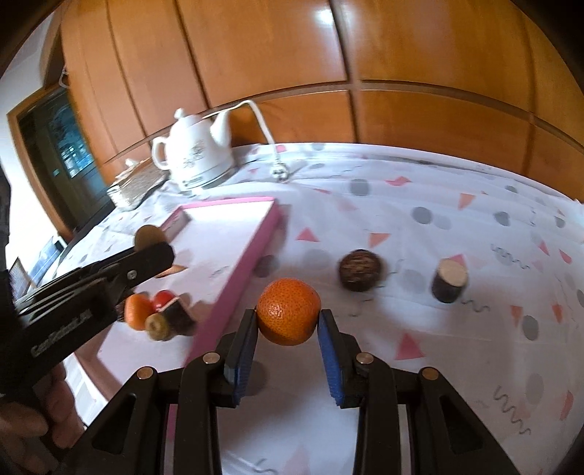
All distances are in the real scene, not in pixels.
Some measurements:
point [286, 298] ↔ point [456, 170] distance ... 40.6 cm
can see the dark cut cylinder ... 1
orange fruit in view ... 1
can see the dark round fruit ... 1
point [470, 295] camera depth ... 16.5 cm
